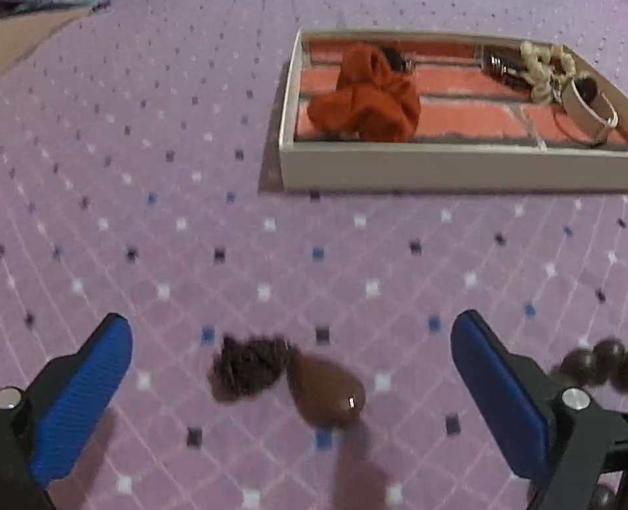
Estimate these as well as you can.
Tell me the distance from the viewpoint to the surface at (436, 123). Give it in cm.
Estimated at 32 cm.
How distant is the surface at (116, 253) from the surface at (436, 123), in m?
Best guess: 0.26 m.
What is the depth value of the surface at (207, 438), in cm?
Roughly 16 cm.
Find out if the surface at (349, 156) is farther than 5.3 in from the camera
yes
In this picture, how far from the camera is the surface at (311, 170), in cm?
Roughly 25 cm.
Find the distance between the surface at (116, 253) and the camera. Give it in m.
Around 0.22 m.
